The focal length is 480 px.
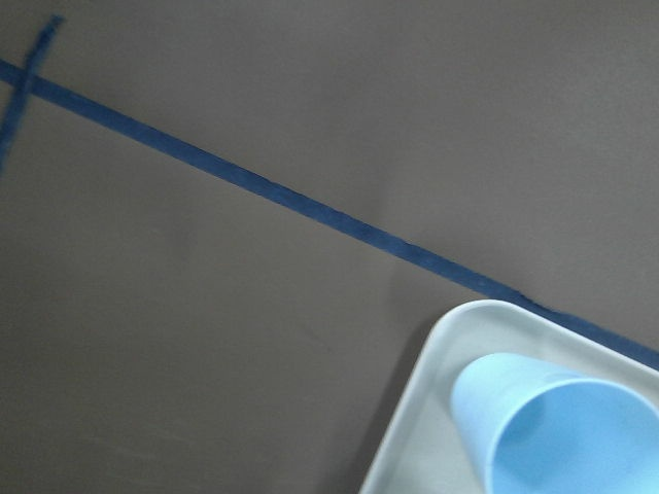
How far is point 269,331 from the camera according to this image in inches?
10.19

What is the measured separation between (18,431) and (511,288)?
278mm

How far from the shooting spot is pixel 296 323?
0.259 meters

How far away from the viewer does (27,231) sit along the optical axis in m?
0.253

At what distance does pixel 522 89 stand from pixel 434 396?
0.569ft

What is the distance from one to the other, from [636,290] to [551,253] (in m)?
0.053

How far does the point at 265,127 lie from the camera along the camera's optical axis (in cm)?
25.5

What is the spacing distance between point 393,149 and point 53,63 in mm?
185

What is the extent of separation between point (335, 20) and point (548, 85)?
0.394ft

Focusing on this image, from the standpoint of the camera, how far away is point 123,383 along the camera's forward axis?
258mm

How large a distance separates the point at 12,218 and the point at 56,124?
0.055 m

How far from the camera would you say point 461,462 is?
0.263 metres

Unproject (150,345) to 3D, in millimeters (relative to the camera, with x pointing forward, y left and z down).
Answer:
(257, 96, 51)

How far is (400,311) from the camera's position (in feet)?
0.854

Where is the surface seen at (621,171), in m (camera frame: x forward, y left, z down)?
(0.261, -0.159, -0.043)

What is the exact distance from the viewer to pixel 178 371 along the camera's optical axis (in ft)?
0.847

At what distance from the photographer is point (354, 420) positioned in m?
0.262

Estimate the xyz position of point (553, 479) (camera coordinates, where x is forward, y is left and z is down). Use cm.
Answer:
(23.6, -11.1, 11.4)
